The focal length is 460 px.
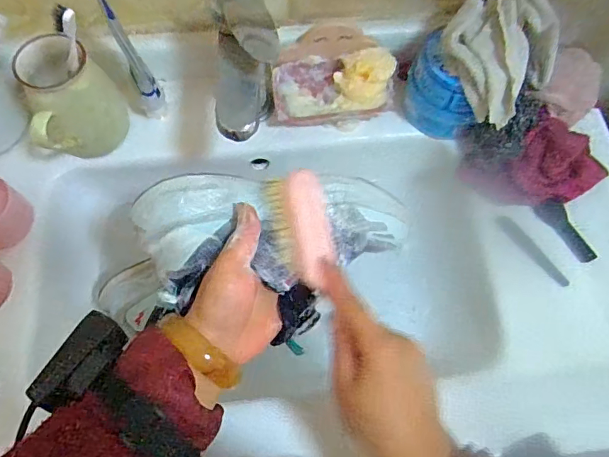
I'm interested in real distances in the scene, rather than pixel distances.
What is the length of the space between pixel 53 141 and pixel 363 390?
0.382 m

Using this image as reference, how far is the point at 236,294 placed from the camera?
0.331 m

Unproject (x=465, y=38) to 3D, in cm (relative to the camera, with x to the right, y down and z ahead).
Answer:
(16.0, -18.9, 46.0)

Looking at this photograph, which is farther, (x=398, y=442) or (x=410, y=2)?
(x=410, y=2)

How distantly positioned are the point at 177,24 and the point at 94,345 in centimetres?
37.2

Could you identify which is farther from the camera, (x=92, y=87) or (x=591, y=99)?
(x=591, y=99)

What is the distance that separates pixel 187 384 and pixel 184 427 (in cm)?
2.6

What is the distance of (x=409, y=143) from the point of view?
0.559 m

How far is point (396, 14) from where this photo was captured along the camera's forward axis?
0.593 m

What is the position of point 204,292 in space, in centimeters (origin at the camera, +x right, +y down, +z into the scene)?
(-7.1, 4.6, 33.1)

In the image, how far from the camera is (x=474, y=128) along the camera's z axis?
0.520 metres

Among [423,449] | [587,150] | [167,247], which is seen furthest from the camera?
[587,150]

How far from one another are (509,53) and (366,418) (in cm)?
35.9

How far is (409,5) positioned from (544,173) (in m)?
0.268

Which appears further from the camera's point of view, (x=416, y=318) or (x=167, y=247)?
(x=416, y=318)

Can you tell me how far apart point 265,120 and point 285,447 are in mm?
351

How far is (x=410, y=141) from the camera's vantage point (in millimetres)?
558

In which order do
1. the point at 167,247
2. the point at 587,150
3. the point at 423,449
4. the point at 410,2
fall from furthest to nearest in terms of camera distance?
the point at 410,2 > the point at 587,150 > the point at 167,247 > the point at 423,449

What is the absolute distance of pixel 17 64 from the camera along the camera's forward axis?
440 mm

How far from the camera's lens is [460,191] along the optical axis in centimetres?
54.0

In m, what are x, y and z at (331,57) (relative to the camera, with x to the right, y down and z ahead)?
(0.032, -0.200, 0.543)

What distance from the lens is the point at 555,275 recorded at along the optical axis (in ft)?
1.595

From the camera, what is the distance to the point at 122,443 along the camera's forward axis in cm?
28.1
